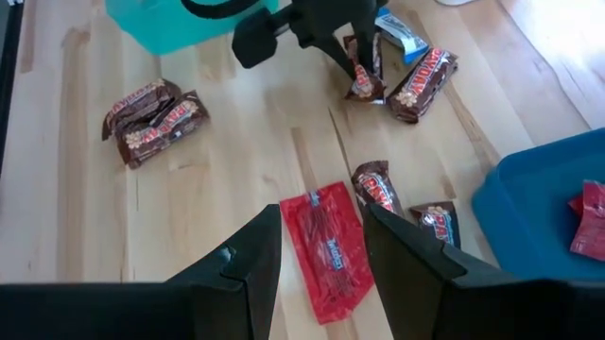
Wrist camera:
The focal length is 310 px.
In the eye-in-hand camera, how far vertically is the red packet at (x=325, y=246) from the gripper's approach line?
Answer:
Should be 10.1 centimeters down.
